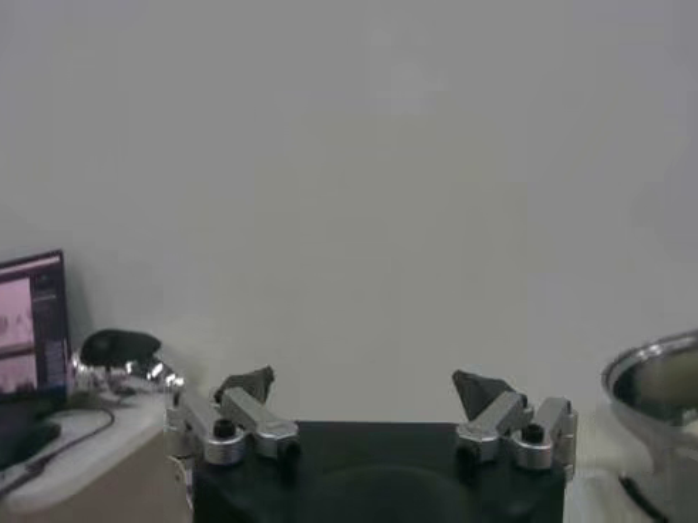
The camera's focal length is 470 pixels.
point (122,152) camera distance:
0.775 m
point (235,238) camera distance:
0.744 m
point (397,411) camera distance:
0.706 m
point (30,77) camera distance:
0.801 m
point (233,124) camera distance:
0.733 m
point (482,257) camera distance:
0.669 m
